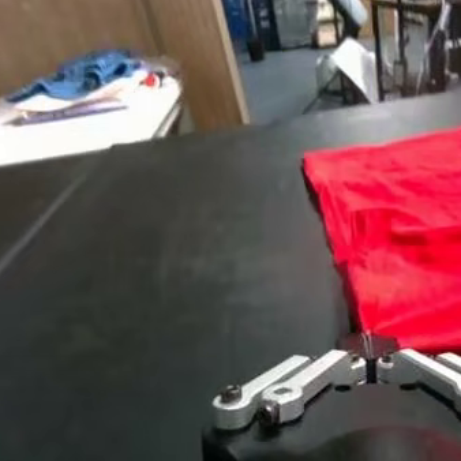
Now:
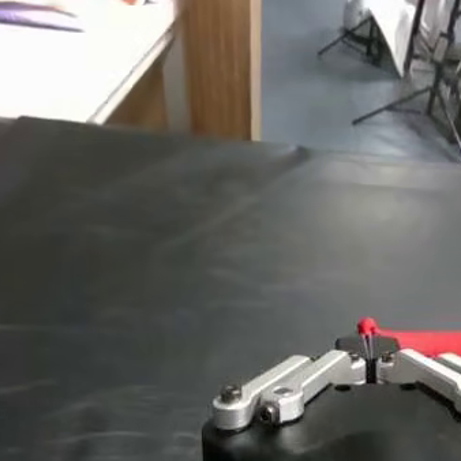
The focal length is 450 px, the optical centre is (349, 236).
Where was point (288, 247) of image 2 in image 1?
[271, 152]
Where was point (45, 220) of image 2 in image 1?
[145, 171]
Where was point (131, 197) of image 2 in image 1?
[184, 155]
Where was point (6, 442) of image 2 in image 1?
[160, 221]
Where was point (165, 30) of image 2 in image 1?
[178, 98]
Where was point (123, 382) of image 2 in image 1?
[202, 200]
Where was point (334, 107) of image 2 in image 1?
hidden
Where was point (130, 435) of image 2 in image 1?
[210, 210]
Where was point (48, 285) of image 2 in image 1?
[157, 186]
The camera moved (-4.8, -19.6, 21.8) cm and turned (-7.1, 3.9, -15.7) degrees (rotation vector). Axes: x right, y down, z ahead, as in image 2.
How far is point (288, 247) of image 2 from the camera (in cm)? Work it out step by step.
In image 1: (271, 152)
Lens distortion: small
Corrected for the turn = (271, 152) rotated by (7.1, -3.9, 15.7) degrees = (271, 68)
Shift in y = 68 - 247 = -179 px
Pixels from centre = 68 - 236 = -168 px
Depth = (focal length × move down - pixels from centre × move ahead) / shift = (450 × (-19.6) - (-168) × 21.8) / (-179) = (-8820 - (-3662.4)) / (-179) = -5157.6 / (-179) = 28.8 cm
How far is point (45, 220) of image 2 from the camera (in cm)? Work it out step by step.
In image 1: (145, 171)
Lens distortion: small
Corrected for the turn = (145, 171) rotated by (7.1, -3.9, 15.7) degrees = (135, 49)
Shift in y = 49 - 220 = -171 px
Pixels from centre = 49 - 236 = -187 px
Depth = (focal length × move down - pixels from centre × move ahead) / shift = (450 × (-19.6) - (-187) × 21.8) / (-171) = (-8820 - (-4076.6)) / (-171) = -4743.4 / (-171) = 27.7 cm
